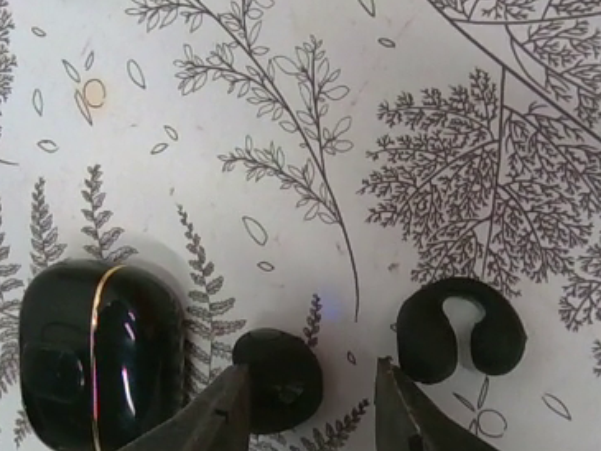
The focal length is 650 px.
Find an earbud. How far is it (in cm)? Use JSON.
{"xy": [425, 334], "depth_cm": 14.4}
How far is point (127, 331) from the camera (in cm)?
15.5
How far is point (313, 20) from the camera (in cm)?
14.8
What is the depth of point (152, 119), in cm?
16.7
